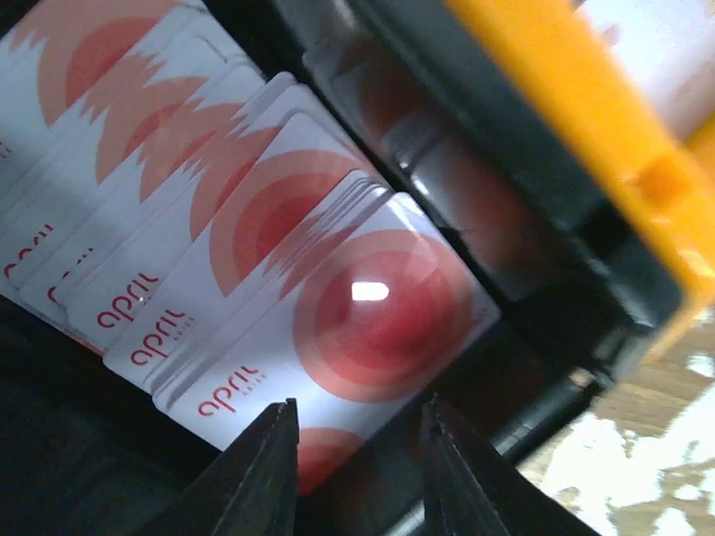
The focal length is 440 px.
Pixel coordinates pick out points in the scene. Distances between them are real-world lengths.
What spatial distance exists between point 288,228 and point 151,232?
0.04 meters

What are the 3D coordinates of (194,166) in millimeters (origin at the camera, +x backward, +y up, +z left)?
(-109, 26, 40)

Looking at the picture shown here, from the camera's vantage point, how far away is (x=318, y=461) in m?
0.13

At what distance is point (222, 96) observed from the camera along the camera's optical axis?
0.11m

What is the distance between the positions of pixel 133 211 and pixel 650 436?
180mm

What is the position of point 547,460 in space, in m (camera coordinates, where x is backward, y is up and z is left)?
(-0.150, -0.065, -0.066)

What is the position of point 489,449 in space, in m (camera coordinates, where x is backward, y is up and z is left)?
(-0.069, -0.028, -0.021)

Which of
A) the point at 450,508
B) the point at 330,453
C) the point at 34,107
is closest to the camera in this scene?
the point at 450,508

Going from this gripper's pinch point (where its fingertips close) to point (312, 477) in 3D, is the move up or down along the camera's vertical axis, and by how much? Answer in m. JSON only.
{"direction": "down", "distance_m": 0.026}

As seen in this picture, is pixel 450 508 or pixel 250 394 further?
pixel 250 394

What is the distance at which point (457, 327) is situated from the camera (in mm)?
126

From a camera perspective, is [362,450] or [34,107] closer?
[34,107]

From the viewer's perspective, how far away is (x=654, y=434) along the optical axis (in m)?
0.15

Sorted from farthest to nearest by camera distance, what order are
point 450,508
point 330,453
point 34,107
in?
point 330,453
point 34,107
point 450,508

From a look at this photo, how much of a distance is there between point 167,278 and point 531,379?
0.10 m

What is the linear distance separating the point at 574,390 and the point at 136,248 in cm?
11.5

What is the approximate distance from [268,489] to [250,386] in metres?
0.04

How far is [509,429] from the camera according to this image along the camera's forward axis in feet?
0.36

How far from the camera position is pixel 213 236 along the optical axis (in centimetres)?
11.2

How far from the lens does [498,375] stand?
0.398ft

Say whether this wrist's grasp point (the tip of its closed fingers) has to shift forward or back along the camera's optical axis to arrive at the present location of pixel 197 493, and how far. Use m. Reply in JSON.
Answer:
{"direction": "back", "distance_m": 0.036}

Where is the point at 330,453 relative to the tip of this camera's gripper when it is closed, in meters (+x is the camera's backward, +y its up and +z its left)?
(-0.032, -0.019, 0.008)

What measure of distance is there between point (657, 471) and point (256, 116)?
0.581 ft

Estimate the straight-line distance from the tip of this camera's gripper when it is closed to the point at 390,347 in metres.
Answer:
0.03

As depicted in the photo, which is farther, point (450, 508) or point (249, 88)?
point (249, 88)

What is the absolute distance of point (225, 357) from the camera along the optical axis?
0.382ft

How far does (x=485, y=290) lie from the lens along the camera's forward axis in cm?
12.5
